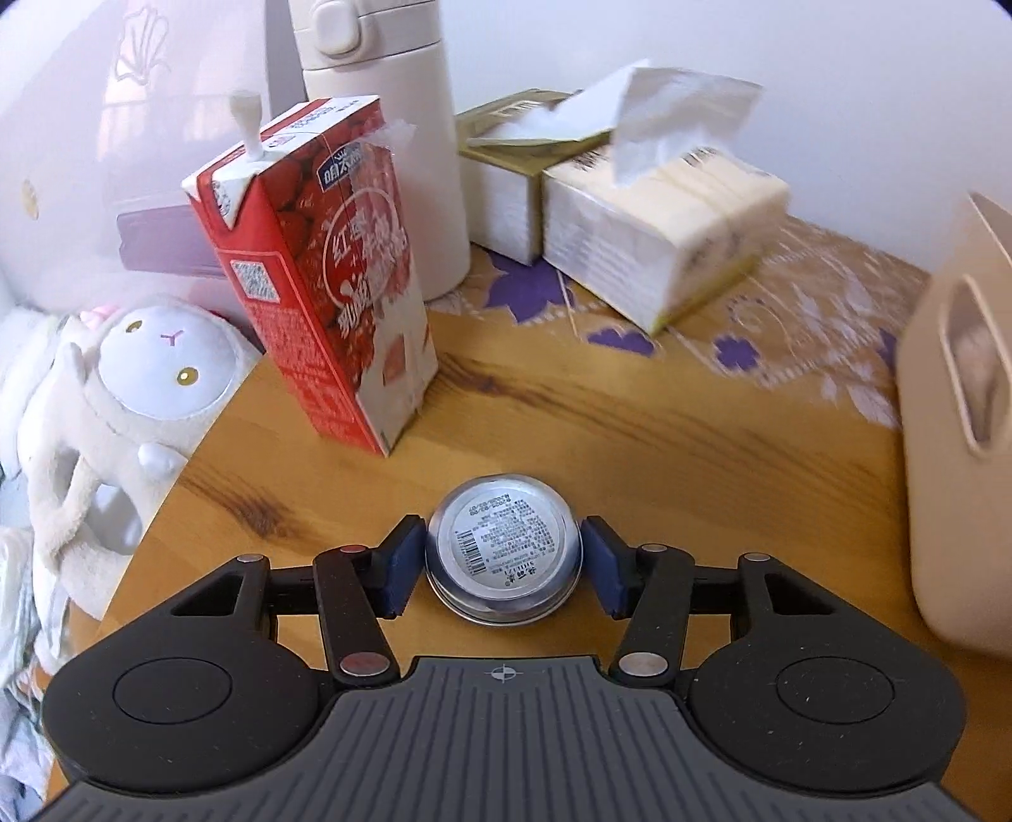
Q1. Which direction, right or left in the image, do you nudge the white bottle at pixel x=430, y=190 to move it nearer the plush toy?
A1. left

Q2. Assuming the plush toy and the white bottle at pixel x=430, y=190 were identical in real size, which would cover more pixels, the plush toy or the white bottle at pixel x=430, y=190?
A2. the white bottle

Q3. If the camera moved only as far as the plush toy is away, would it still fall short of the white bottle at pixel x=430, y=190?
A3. no

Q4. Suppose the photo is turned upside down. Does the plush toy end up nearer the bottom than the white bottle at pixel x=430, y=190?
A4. no

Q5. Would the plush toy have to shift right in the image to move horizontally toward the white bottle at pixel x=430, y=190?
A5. yes

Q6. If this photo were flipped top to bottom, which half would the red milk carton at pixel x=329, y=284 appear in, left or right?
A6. left

